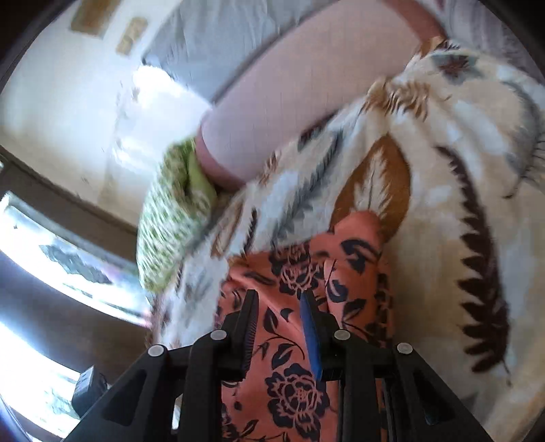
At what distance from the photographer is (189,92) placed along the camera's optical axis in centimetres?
59.3

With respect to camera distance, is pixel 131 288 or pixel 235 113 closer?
pixel 235 113

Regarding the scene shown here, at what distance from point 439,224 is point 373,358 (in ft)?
0.532

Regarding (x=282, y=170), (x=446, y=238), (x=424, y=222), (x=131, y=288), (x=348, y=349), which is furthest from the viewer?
(x=131, y=288)

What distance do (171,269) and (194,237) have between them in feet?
0.631

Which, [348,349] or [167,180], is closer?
[348,349]

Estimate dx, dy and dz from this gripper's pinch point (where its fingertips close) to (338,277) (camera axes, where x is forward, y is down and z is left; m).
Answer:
(0.026, -0.007, -0.047)

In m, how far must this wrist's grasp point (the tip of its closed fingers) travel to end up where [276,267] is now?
0.119

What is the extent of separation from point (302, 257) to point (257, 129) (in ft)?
1.237

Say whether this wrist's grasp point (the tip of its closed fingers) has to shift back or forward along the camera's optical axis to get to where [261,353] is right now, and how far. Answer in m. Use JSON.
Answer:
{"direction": "forward", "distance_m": 0.058}

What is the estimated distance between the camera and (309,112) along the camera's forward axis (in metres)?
0.403

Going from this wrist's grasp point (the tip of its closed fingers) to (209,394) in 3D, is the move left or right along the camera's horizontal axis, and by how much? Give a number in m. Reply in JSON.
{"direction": "left", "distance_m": 0.021}

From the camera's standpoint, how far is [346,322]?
0.424ft

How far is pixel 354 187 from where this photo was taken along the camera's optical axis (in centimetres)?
25.7

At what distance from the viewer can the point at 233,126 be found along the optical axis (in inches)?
18.77

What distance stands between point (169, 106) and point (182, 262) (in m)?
0.622

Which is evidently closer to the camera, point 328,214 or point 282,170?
point 328,214

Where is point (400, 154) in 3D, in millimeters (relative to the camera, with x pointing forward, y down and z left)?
(212, -105, -155)

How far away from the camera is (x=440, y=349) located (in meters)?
0.110

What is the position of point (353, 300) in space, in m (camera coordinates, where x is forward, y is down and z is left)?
(0.138, 0.044, -0.055)

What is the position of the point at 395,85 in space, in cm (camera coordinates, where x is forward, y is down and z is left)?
(25.1, -27.4, -21.3)

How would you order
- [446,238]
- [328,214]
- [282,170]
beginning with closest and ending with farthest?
[446,238], [328,214], [282,170]

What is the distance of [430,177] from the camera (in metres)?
0.174

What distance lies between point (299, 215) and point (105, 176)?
1251mm

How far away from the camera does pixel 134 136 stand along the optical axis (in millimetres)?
725

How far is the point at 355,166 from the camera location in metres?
0.266

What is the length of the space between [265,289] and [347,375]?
0.570 ft
